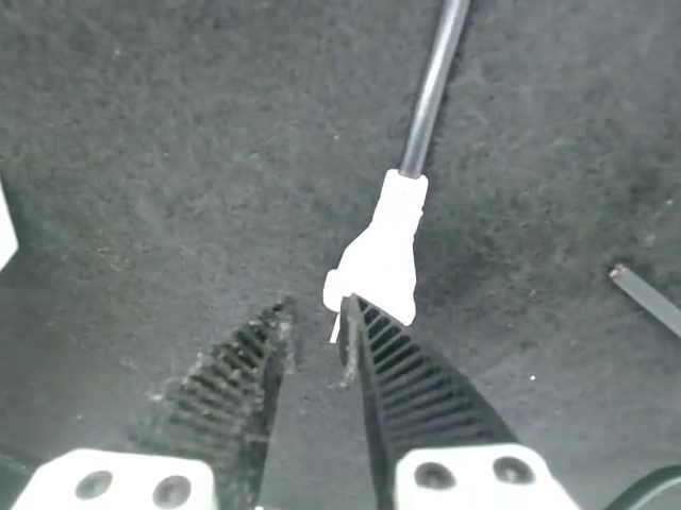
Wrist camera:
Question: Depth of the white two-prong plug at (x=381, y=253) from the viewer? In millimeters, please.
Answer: roughly 119 millimeters

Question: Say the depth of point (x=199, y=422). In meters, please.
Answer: roughly 0.086 meters

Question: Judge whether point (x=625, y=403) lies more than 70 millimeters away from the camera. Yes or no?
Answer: yes

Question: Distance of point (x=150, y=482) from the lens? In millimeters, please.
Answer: roughly 71 millimeters

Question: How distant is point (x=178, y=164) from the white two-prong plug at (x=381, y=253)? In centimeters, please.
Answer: roughly 5.2 centimeters

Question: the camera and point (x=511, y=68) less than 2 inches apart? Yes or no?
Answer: no

